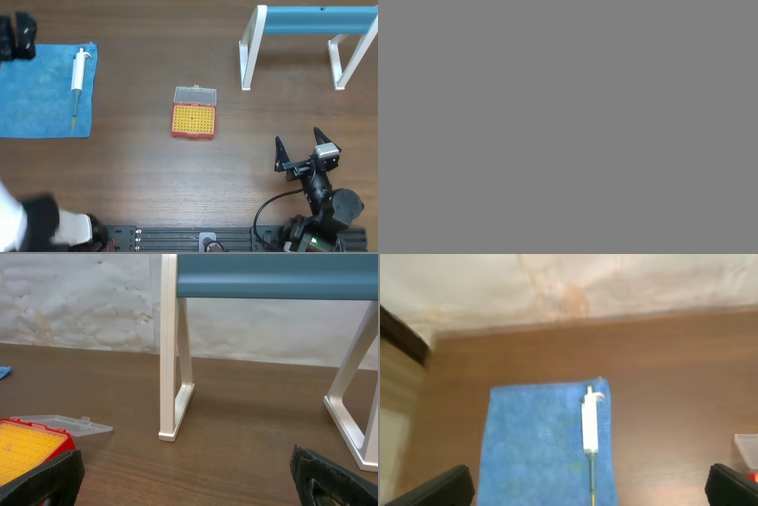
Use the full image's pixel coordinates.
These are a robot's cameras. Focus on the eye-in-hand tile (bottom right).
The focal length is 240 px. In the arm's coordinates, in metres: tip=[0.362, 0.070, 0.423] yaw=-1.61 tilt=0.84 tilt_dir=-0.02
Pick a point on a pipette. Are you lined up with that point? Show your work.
Pipette: pixel (590, 442)
Where the gripper would land, going straight down: (601, 485)
Gap right in the image: about -0.022 m
Gap up in the image: about 0.082 m
Image right, in the arm's axes = (cos(yaw), sin(yaw)) = (cos(-1.61), sin(-1.61)) = (-0.039, -0.999)
Image up, in the arm's axes = (-sin(yaw), cos(yaw)) = (0.999, -0.039)
Move = gap right * image right + gap up * image up = -0.022 * (-0.039, -0.999) + 0.082 * (0.999, -0.039) = (0.083, 0.019) m
Goal = tip + move = (0.362, 0.070) + (0.083, 0.019) = (0.445, 0.089) m
Distance to move = sqrt(0.083^2 + 0.019^2) = 0.085 m
Lined up (within 0.02 m)? 0.085 >= 0.02, so no
